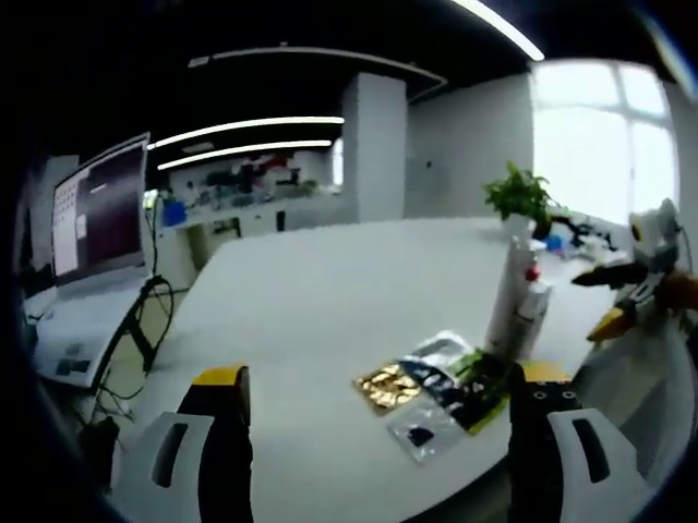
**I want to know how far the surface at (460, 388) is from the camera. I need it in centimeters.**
Looks like 24.6 centimeters.

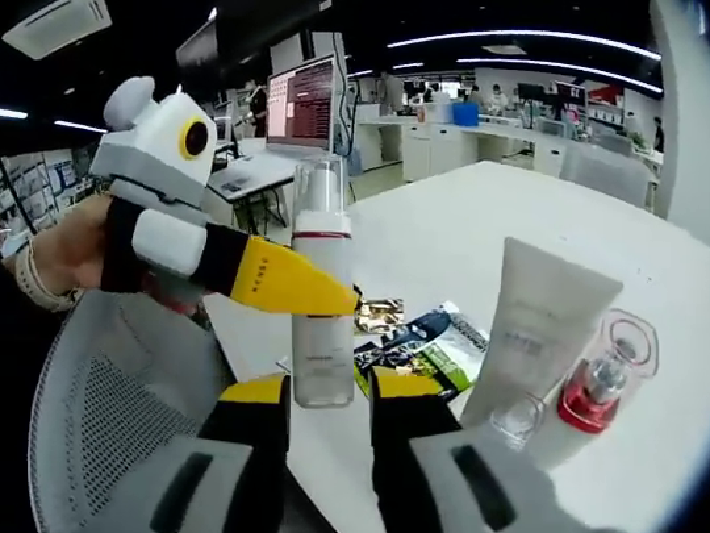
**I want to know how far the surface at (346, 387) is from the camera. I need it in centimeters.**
Looks like 11.7 centimeters.

